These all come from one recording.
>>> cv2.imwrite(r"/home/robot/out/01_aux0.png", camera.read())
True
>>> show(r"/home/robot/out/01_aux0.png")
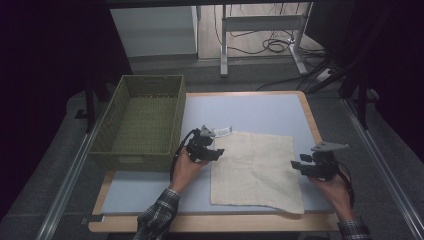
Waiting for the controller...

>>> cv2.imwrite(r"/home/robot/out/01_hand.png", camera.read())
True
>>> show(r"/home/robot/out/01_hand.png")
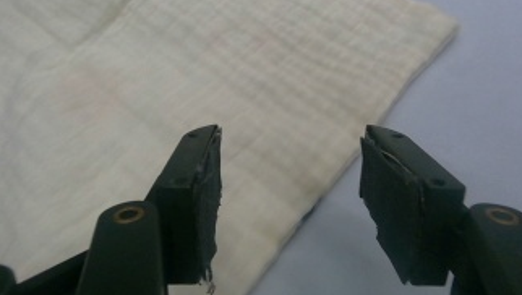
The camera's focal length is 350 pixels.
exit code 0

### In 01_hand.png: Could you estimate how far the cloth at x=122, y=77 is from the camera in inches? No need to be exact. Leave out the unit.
7

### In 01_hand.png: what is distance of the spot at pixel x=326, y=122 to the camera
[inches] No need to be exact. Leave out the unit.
6

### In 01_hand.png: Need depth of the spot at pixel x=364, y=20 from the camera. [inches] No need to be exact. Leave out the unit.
7

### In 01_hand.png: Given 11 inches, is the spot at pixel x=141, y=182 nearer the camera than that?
yes

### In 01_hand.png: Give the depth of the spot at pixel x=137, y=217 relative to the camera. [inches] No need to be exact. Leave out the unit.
3

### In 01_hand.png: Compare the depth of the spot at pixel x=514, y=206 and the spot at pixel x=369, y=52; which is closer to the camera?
spot at pixel x=514, y=206

